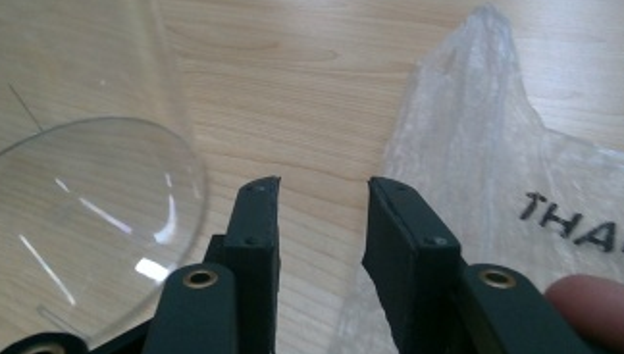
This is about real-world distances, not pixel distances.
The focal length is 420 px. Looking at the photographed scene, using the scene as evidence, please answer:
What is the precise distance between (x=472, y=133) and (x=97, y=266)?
187mm

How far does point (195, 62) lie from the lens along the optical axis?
272 millimetres

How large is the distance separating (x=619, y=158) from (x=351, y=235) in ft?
0.42

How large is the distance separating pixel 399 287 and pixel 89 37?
12.45 inches

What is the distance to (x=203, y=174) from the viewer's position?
0.678 ft

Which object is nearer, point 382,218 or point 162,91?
point 382,218

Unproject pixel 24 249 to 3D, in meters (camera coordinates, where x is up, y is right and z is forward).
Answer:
(-0.033, -0.131, 0.183)

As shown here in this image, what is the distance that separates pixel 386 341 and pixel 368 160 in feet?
0.29

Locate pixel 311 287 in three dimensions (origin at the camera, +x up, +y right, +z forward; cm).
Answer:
(-4.3, -0.1, 16.3)

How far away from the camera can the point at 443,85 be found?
0.787ft

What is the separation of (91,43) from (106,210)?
0.17m

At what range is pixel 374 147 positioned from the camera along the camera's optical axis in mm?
211

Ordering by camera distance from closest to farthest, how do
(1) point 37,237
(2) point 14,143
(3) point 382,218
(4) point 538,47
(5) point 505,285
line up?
(5) point 505,285
(3) point 382,218
(1) point 37,237
(2) point 14,143
(4) point 538,47

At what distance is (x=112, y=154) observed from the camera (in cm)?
22.0

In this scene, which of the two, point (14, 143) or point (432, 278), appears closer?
point (432, 278)

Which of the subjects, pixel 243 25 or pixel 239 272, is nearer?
pixel 239 272

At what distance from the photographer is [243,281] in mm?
75

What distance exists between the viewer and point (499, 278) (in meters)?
0.07

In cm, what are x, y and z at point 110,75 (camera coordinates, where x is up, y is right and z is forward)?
(6.6, -13.2, 26.9)

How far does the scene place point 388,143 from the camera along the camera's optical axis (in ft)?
0.70

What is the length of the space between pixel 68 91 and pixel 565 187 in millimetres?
284

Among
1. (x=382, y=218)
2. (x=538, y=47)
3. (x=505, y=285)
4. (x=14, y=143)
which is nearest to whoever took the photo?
(x=505, y=285)

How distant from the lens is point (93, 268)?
174 millimetres
